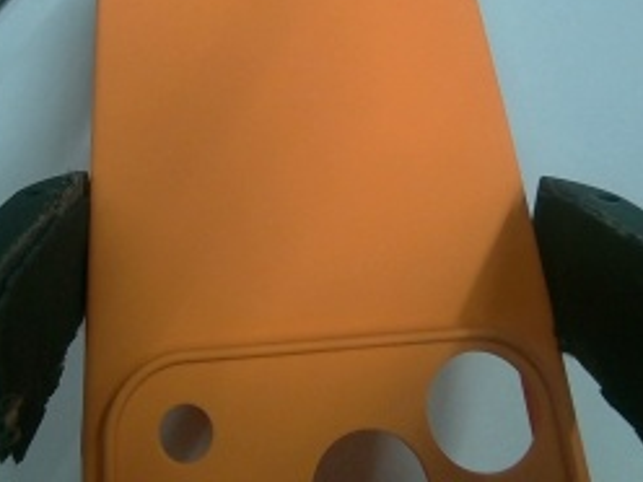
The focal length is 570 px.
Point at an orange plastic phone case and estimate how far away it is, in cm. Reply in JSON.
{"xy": [312, 247], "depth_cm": 8.3}
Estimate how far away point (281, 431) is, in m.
0.07
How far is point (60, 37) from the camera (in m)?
0.15
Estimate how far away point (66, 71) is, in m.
0.15
